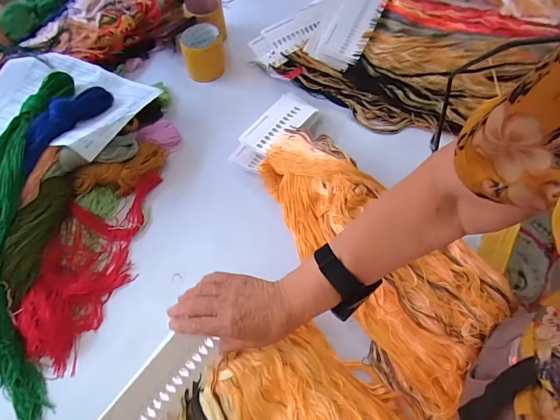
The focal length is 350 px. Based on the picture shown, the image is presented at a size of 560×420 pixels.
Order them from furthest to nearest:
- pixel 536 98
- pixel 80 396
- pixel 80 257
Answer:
1. pixel 80 257
2. pixel 80 396
3. pixel 536 98

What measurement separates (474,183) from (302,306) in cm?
20.7

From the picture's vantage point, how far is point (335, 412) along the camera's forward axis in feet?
1.386

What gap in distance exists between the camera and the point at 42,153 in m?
0.521

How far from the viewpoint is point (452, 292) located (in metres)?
0.502

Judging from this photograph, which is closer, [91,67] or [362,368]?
[362,368]

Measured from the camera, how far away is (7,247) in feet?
1.567

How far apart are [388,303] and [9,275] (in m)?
0.537

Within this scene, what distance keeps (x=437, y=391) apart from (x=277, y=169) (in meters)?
0.381

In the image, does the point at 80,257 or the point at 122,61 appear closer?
the point at 80,257

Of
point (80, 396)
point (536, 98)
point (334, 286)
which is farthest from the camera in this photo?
point (80, 396)

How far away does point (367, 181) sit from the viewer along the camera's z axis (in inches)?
21.85

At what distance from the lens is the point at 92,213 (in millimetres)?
577

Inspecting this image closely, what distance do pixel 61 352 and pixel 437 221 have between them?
0.522 meters

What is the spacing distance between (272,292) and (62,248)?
1.165 ft

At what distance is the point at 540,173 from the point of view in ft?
0.722

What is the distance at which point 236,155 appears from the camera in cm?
62.3

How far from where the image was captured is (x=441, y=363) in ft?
1.502

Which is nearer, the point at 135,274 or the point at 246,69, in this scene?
the point at 135,274

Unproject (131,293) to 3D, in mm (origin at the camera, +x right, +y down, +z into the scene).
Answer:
(-231, 130, 530)

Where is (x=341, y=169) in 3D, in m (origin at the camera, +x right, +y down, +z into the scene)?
(0.094, -0.062, 0.553)

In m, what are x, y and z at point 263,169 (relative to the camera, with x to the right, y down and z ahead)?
(-0.030, -0.069, 0.598)

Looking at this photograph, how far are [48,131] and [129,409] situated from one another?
0.431m
